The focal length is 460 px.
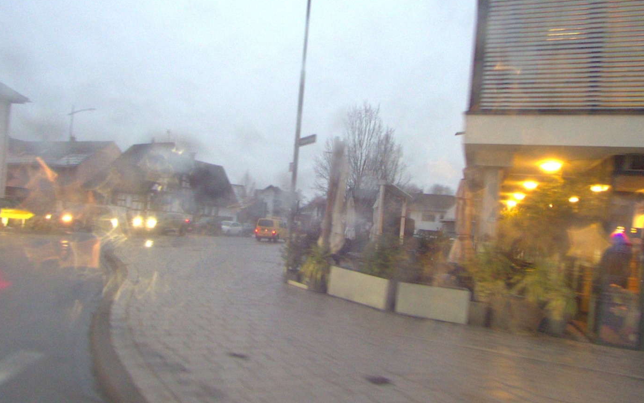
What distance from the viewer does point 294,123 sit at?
33.9 feet

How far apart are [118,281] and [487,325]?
21.7 feet

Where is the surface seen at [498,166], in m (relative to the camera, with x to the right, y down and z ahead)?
(3.01, -0.57, 8.11)

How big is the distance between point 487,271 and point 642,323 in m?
2.31

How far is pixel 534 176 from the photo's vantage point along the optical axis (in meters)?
10.5

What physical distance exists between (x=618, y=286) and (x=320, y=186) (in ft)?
65.7

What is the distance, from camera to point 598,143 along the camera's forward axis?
7.05 metres

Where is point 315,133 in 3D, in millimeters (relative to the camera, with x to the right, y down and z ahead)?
(-146, -1395, 9882)

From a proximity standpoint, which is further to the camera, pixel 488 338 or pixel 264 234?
pixel 264 234

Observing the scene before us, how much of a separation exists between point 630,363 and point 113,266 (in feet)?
32.5

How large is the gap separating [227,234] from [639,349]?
42.9 metres

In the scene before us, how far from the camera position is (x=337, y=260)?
32.7ft

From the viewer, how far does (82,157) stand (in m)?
52.4

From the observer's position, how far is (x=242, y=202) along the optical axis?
51.7 metres

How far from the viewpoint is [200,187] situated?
195 feet

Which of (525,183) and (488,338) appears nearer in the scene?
(488,338)

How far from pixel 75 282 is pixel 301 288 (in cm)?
409

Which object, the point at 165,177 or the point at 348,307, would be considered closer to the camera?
the point at 348,307

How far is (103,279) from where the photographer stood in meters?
8.34

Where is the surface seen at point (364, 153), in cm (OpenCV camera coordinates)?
(249, -273, 2763)

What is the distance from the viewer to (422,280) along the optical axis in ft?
27.4

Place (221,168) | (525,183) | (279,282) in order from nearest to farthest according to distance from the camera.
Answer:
1. (279,282)
2. (525,183)
3. (221,168)

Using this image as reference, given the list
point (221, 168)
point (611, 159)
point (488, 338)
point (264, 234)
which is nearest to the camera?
point (488, 338)
